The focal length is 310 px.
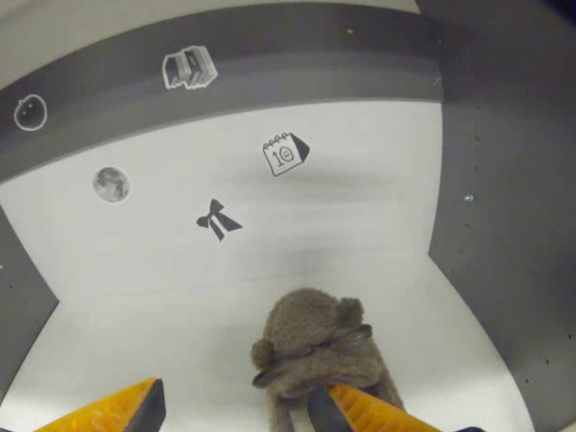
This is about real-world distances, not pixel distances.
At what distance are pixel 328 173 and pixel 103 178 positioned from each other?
21.6cm

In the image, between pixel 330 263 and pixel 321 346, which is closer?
pixel 321 346

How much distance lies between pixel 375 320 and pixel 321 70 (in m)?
0.264

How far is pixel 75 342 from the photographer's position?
0.784 feet

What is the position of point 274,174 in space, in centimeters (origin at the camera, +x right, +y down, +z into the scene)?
(-1.1, -4.4, 27.7)

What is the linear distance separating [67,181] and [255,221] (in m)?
0.200

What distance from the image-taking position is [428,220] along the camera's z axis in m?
0.328

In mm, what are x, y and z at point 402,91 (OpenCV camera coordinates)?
(116, -142, 258)

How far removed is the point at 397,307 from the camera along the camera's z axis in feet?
0.906

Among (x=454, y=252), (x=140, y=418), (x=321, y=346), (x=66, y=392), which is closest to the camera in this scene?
(x=140, y=418)

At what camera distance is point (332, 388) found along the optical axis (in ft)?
0.400

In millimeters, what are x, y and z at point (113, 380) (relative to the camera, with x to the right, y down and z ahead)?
(-156, 167, 198)

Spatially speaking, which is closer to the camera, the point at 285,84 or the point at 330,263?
the point at 285,84

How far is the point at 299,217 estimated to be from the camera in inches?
11.84

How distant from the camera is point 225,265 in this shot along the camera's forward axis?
0.312 metres

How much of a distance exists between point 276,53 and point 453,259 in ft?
0.937

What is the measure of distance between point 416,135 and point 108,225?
1.098ft

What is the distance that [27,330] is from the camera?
0.222m

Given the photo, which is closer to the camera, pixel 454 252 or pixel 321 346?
pixel 321 346

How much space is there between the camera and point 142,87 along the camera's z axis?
22.0 cm

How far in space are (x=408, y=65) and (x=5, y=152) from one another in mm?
423

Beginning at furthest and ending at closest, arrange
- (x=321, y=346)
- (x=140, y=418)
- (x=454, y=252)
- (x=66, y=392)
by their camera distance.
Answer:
(x=454, y=252)
(x=66, y=392)
(x=321, y=346)
(x=140, y=418)

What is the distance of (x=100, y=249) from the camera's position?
0.914 ft
